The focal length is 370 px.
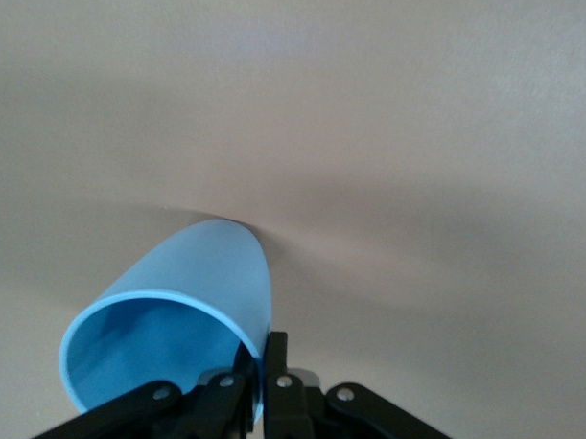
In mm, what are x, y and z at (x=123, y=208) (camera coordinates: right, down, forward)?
(-104, -7, 226)

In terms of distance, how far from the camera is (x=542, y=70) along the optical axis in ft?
0.628

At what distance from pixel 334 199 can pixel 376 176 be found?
2.8cm

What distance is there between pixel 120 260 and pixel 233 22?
15.9 cm

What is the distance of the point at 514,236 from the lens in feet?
0.733

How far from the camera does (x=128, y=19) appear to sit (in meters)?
0.190

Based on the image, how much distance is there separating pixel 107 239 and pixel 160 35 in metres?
0.126

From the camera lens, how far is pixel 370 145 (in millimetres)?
208

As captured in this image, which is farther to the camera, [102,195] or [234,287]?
[102,195]

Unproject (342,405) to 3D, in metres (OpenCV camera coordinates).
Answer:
(0.014, 0.053, 0.104)

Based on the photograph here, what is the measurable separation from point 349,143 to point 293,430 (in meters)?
0.155

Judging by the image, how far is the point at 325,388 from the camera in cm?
26.9

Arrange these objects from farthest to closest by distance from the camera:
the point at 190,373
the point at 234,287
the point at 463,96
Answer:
the point at 463,96
the point at 190,373
the point at 234,287

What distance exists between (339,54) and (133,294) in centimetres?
15.2

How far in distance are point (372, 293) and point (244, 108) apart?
0.456 feet

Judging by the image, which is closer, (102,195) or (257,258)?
(257,258)

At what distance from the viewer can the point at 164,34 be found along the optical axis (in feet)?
0.629

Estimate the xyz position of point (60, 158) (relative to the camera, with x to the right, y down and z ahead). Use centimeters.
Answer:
(-13.7, -3.6, 21.6)

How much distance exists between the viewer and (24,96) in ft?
0.672

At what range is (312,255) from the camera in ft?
0.762

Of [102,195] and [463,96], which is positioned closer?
[463,96]

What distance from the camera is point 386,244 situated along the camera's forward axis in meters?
0.228

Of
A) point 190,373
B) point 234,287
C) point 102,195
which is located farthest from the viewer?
point 102,195
